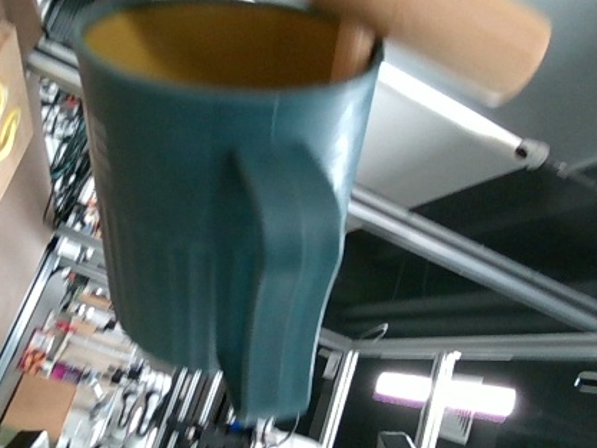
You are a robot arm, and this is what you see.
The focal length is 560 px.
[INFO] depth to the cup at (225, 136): 13.6 centimeters
